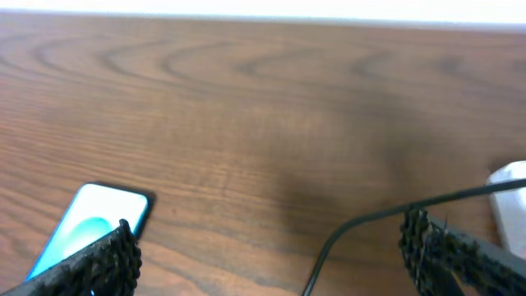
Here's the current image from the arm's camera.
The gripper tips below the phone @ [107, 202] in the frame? Yes
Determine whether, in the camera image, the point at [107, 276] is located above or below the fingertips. Below
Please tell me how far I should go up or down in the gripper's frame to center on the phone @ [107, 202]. 7.4 cm down
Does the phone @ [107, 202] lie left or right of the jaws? Left
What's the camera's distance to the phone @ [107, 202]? 23.9 cm
